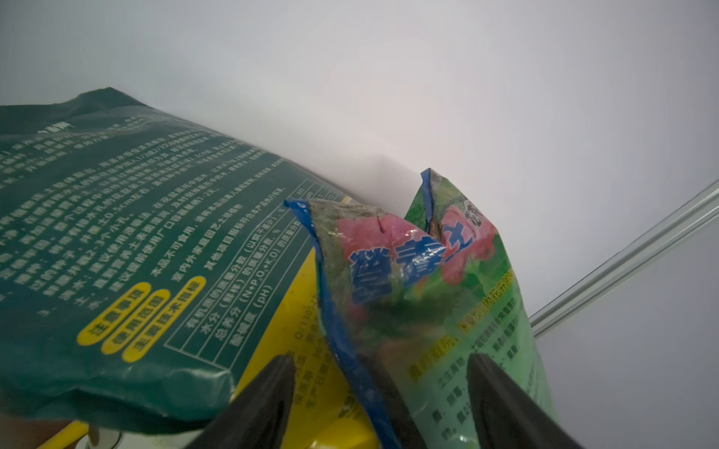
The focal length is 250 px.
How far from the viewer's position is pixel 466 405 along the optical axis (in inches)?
4.50

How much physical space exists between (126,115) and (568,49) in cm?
41.8

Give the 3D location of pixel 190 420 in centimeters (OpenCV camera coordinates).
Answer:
(-8.1, 8.4, 11.6)

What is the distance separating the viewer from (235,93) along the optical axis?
0.777ft

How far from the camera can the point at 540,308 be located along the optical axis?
1.551 feet

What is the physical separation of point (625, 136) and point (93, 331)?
1.640 feet

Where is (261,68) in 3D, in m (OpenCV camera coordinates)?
(-0.094, -0.132, 0.228)

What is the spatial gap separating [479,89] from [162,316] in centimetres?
30.8

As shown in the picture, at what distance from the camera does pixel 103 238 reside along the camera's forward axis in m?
0.138

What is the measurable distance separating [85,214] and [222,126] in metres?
0.139

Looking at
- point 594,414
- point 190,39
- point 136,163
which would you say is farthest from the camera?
point 594,414

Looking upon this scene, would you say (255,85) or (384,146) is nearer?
(255,85)

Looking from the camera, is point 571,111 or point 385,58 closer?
point 385,58

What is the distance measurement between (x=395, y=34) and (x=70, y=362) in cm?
29.2

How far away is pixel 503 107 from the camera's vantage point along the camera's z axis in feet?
0.882

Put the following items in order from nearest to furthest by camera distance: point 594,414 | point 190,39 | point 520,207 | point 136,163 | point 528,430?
1. point 528,430
2. point 136,163
3. point 190,39
4. point 520,207
5. point 594,414

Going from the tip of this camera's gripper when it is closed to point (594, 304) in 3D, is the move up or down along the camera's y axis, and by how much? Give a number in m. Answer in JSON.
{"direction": "down", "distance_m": 0.083}

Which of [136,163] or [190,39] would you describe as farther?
[190,39]

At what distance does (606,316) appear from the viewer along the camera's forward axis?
44.0 centimetres

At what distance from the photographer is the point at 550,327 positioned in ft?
1.626

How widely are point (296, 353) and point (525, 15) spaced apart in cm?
31.6

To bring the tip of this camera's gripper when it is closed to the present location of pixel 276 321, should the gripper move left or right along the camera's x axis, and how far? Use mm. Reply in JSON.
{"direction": "left", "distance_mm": 55}

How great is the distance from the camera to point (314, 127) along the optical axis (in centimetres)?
25.9

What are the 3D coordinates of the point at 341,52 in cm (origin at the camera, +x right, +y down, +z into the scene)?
(-2.2, -14.5, 22.7)

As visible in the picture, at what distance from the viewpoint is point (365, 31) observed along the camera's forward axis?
0.726ft

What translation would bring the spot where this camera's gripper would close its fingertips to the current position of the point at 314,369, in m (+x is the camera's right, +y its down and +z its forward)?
(-0.032, 0.019, 0.037)

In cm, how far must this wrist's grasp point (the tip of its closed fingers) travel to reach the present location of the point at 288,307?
7.2
